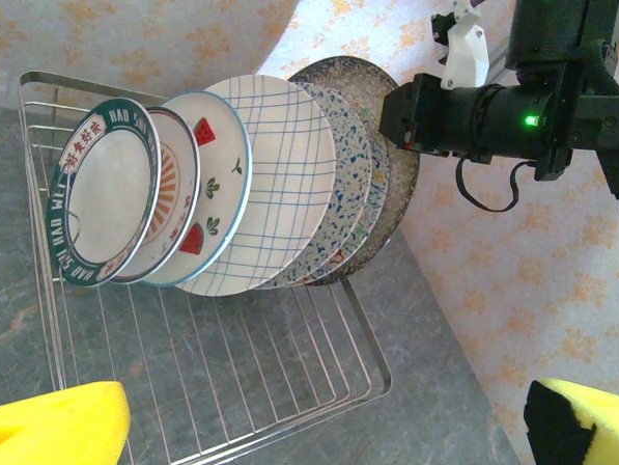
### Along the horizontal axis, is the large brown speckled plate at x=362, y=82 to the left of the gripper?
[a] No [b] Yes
a

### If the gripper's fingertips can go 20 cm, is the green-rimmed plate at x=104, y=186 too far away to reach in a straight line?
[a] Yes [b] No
a

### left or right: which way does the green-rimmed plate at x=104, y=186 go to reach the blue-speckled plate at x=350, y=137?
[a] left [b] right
b

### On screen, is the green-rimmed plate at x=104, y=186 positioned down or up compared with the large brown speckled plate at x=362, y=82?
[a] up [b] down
b

